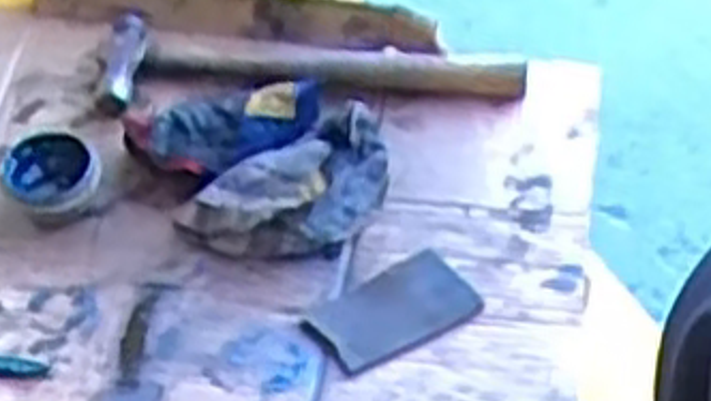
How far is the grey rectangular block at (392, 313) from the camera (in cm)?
98.4
